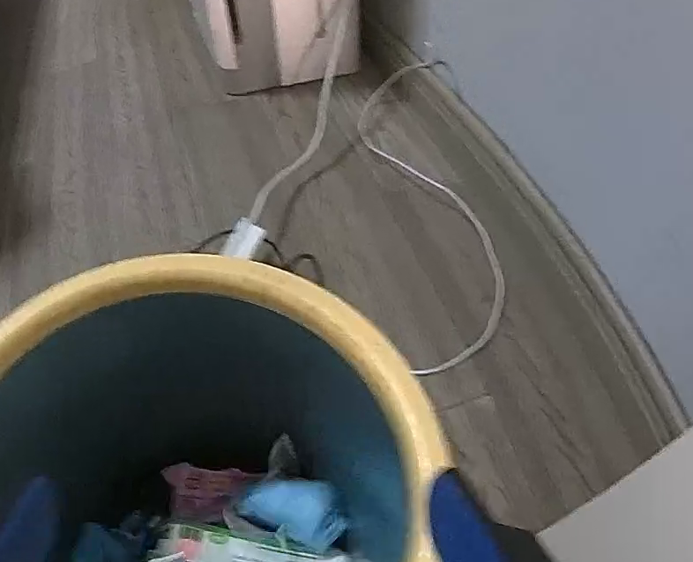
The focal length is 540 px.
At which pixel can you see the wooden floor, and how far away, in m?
[115, 133], 0.791 m

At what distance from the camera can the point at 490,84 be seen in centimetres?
64.1

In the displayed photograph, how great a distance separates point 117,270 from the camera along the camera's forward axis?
0.895 ft

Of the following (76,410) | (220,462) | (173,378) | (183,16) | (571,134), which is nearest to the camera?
(76,410)

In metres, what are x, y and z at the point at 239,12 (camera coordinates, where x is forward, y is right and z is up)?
(0.738, -0.143, 0.409)

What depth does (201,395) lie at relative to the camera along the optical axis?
34.0 cm

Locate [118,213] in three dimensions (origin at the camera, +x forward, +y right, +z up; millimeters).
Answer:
(677, -301, 96)

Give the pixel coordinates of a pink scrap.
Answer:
(208, 481)

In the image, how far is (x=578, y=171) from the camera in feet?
1.75

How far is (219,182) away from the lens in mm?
713

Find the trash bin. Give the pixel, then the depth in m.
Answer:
(177, 336), 0.298 m

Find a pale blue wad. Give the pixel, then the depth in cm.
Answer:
[292, 507], 35.4 cm

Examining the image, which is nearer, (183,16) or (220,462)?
(220,462)

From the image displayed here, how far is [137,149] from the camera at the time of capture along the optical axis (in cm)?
76.2

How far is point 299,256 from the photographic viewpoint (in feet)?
2.07

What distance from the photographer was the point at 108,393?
300 millimetres

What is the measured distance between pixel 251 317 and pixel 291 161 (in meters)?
0.49

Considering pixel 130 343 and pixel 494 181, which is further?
pixel 494 181

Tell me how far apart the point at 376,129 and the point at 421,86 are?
10.2 cm

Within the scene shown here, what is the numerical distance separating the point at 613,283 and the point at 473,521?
0.51 metres

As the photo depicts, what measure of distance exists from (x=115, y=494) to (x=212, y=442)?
8.8 centimetres
